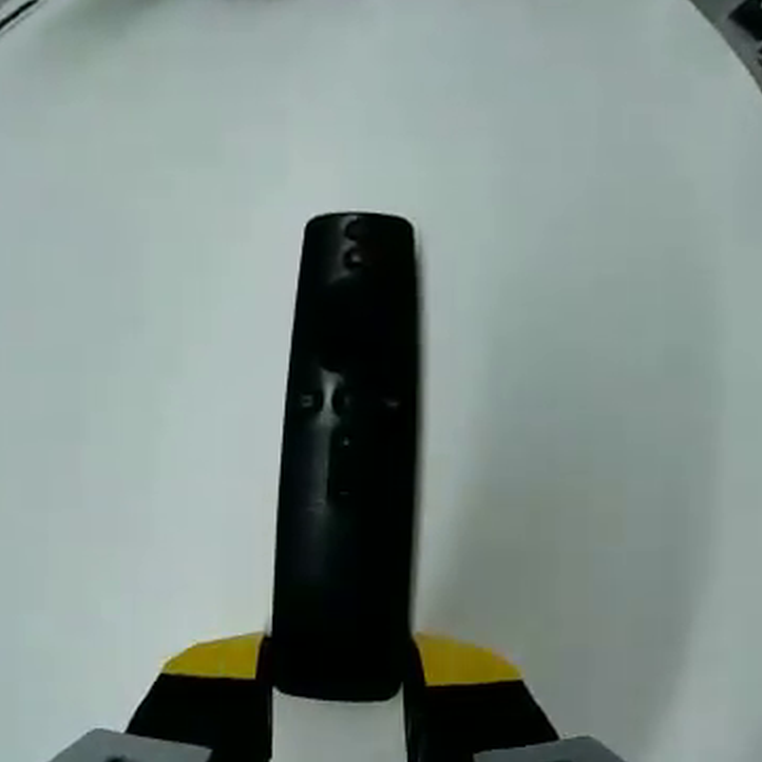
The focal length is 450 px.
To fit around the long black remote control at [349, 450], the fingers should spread 0.04 m.
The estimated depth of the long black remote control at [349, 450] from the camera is 0.12 m.
